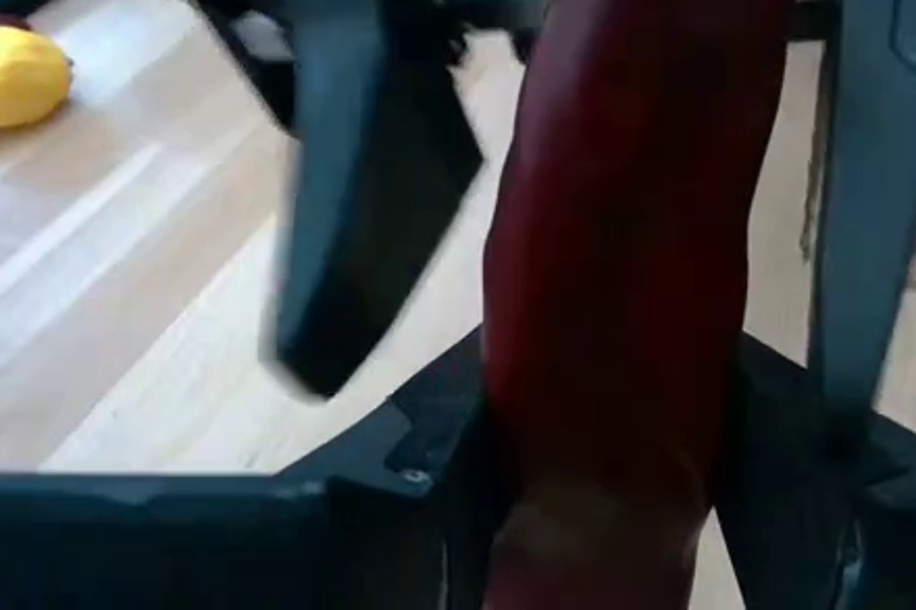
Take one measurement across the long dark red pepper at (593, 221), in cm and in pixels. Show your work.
Real size ~ 2.9 cm
Opposite edges: (498, 202), (745, 252)
Size in the image = sqrt((745 - 498)**2 + (252 - 202)**2) = 252 px
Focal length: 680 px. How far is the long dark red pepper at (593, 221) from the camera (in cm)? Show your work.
Distance from the camera = focal length * real size / size in the image = 680 * 2.9 / 252 = 7.8 cm
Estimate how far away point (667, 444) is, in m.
0.083
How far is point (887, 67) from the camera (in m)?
0.076
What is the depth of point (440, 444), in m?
0.066
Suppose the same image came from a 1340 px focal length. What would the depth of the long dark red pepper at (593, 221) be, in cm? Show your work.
Distance from the camera = focal length * real size / size in the image = 1340 * 2.9 / 252 = 15.4 cm
